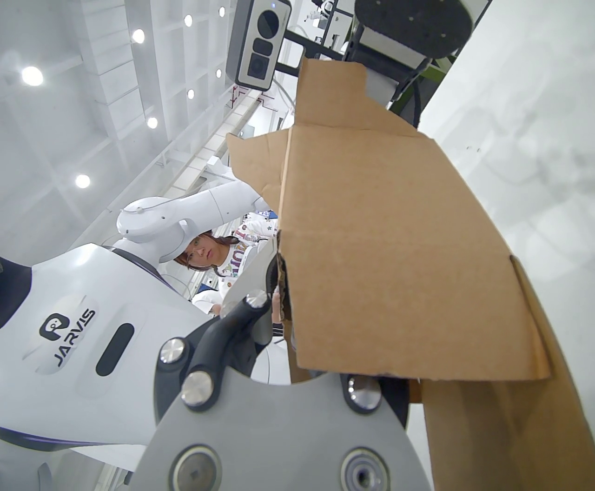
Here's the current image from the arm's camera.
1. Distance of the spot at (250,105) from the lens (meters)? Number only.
6.341
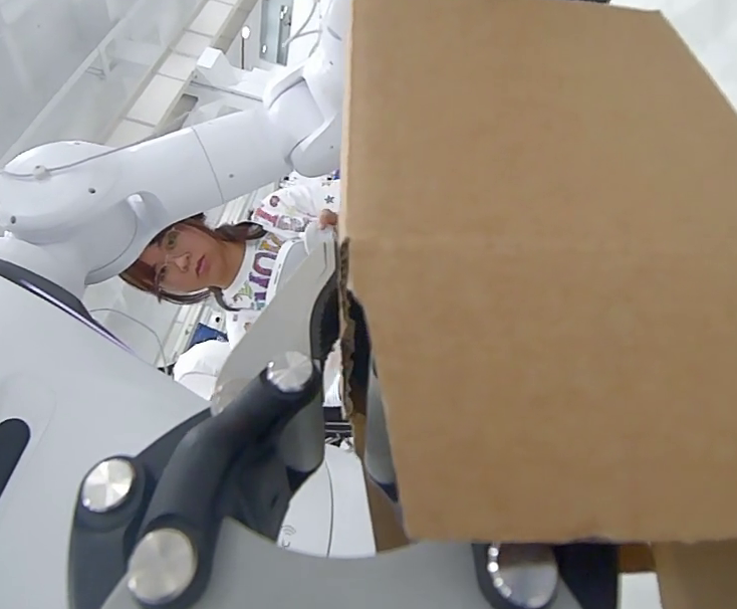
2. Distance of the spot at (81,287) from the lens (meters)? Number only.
0.464
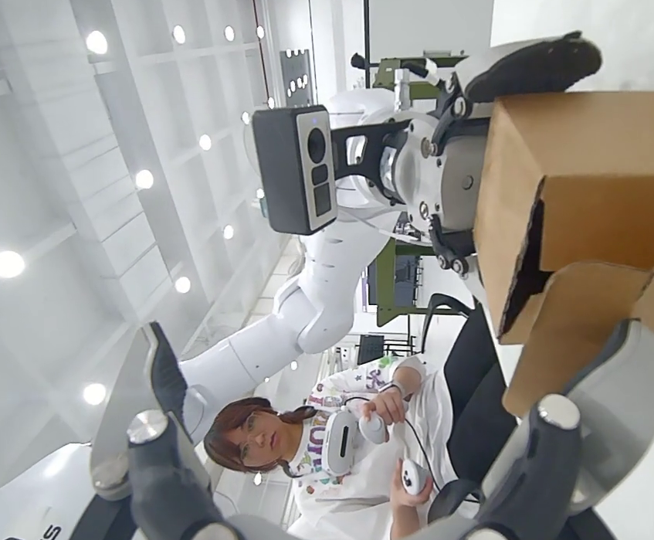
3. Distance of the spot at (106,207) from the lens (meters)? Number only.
4.737
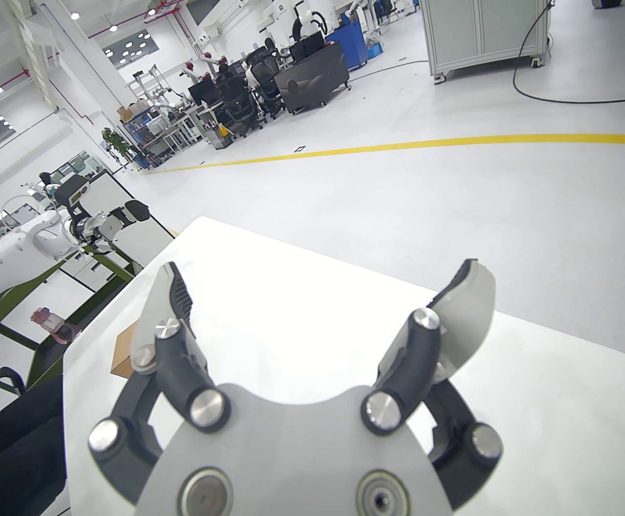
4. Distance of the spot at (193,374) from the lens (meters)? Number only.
0.068
